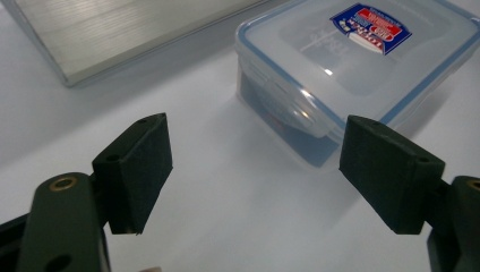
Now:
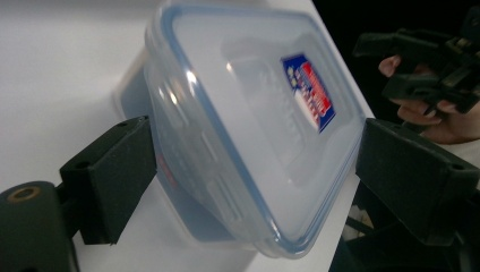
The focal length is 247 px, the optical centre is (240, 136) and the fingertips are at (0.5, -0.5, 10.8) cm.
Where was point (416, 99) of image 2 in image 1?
out of view
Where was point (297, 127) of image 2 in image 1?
[354, 58]
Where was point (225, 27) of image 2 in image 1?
[279, 21]
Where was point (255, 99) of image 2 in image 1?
[308, 52]
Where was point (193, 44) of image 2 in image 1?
[258, 39]
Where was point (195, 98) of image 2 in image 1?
[265, 64]
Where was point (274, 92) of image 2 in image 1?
[326, 42]
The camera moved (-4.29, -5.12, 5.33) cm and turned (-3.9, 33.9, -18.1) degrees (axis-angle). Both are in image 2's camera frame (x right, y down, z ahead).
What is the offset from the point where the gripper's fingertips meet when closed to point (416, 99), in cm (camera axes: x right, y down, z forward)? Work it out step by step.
Match in image 1: out of view, so can't triangulate
Depth by eye ≈ 22.2 cm
Right of the camera ≈ 16.0 cm
Down from the camera ≈ -3.4 cm
From the fingertips = (right, down, depth) - fingertips = (16.0, -3.4, 22.2) - (0.5, -0.5, 10.8) = (15.5, -2.9, 11.4) cm
Would the fingertips close on that exact spot? no
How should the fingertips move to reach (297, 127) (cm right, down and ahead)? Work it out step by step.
Match in image 1: (354, 58)
Lens distortion: small
Without the rotation = (354, 58) rotated by (3.9, -33.9, 18.1) degrees = (223, 62)
Shift in x = 223 - 297 = -74 px
Pixels from centre = 223 - 240 = -17 px
Depth = (focal length × move right - pixels from centre × move ahead) / shift = (247 × (-4.29) - (-17) × 5.33) / (-74) = (-1059.63 - (-90.61)) / (-74) = -969.02 / (-74) = 13.1 cm
Right of the camera = (x - centre x) × depth / focal length = (297 - 240) × 13.1 / 247 = 3.0 cm
Down from the camera = (y - centre y) × depth / focal length = (127 - 136) × 13.1 / 247 = -0.5 cm
From the fingertips = (right, down, depth) - fingertips = (3.0, -0.5, 13.1) - (0.5, -0.5, 10.8) = (2.5, 0.0, 2.3) cm
Would the fingertips close on that exact spot? no
